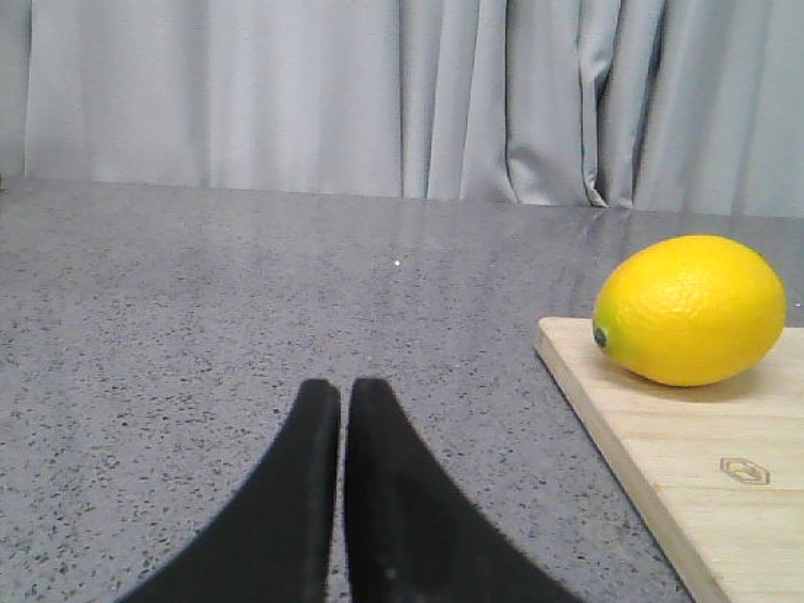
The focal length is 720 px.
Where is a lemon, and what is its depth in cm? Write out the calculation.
Location: (691, 309)
Edges: (690, 235), (690, 386)
Size in the image = 386 − 235 = 151 px
Actual size ≈ 6.8 cm
Distance from the camera = focal length × actual size / size in the image = 720 × 6.8 / 151 = 32.4 cm
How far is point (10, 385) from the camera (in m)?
0.34
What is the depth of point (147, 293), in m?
0.45
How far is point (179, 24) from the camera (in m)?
0.68
